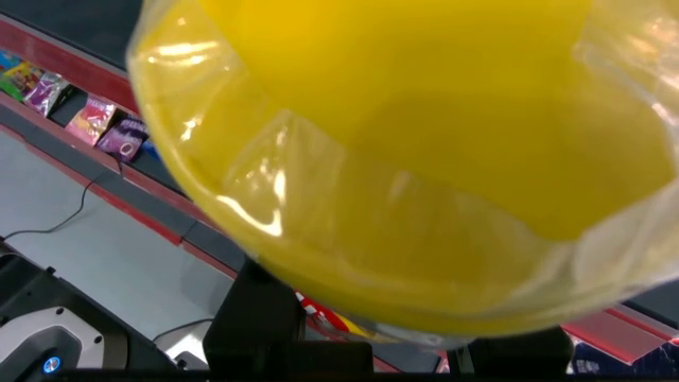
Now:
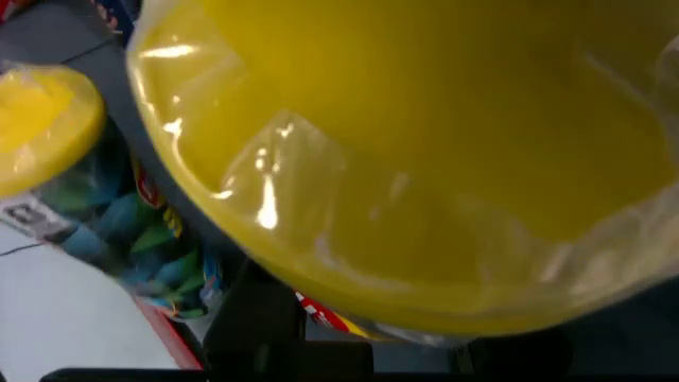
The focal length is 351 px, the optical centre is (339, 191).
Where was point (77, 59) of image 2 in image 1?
out of view
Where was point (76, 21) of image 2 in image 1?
out of view
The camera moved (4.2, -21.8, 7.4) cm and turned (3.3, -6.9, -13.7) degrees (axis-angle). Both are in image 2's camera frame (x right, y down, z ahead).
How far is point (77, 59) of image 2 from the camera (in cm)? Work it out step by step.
In image 1: out of view, so can't triangulate
Estimated depth ≈ 50.6 cm
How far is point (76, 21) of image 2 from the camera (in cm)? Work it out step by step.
In image 1: out of view, so can't triangulate
Estimated depth ≈ 56.8 cm
